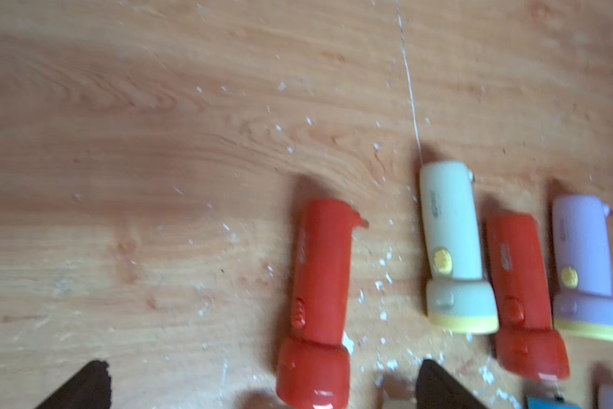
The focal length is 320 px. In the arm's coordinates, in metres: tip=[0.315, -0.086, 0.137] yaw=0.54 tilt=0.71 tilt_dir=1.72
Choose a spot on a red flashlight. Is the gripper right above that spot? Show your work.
Red flashlight: pixel (532, 355)
Spot straight below the gripper: (202, 311)
Gap right in the picture ≈ 0.257 m
Gap up in the picture ≈ -0.040 m
Picture right, in the arm's axes = (cos(yaw), sin(yaw)) = (cos(0.54), sin(0.54)) = (0.858, 0.514)
Picture up, in the arm's axes = (-sin(yaw), cos(yaw)) = (-0.514, 0.858)
Move = gap right × picture right + gap up × picture up = 0.257 × (0.858, 0.514) + (-0.040) × (-0.514, 0.858) = (0.241, 0.098) m
New position = tip + move = (0.315, -0.086) + (0.241, 0.098) = (0.556, 0.012) m
Distance to move = √(0.241² + 0.098²) = 0.260 m
Lined up (within 0.02 m)? 0.260 ≥ 0.02, so no
